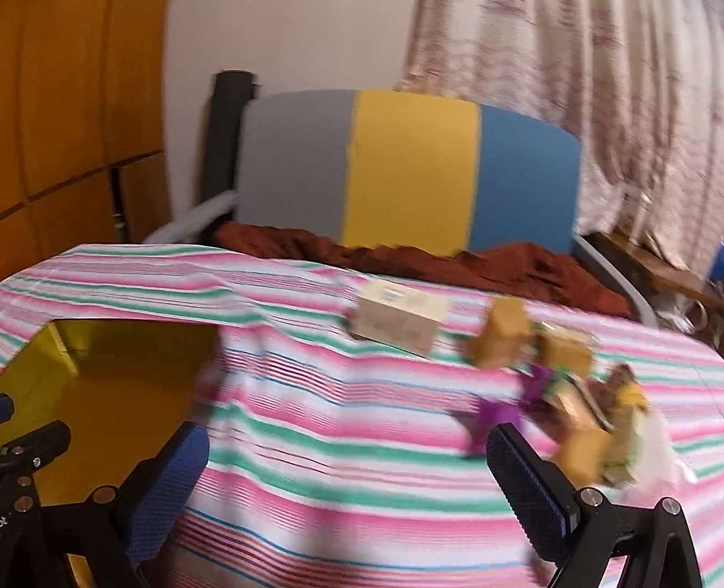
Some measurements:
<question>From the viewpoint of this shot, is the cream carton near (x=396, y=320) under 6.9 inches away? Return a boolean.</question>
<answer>False</answer>
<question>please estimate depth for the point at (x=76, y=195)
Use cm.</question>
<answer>That's 75.1 centimeters.</answer>
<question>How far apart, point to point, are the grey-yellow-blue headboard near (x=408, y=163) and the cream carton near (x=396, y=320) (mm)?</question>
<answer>Approximately 716 millimeters.</answer>
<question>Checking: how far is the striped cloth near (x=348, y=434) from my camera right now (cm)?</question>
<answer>Approximately 25.9 centimeters.</answer>
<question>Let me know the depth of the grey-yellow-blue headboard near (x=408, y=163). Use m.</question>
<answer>0.924 meters.</answer>
